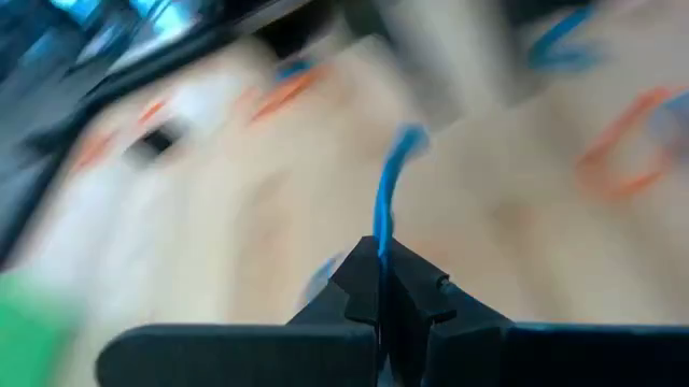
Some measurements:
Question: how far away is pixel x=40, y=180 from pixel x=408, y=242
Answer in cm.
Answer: 50.6

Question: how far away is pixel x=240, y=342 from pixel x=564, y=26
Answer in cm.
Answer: 32.4

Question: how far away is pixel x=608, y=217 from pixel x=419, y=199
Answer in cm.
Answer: 10.1

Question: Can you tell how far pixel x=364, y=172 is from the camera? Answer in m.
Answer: 0.260

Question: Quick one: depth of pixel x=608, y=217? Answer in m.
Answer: 0.176

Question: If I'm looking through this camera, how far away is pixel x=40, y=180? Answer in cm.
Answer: 45.4

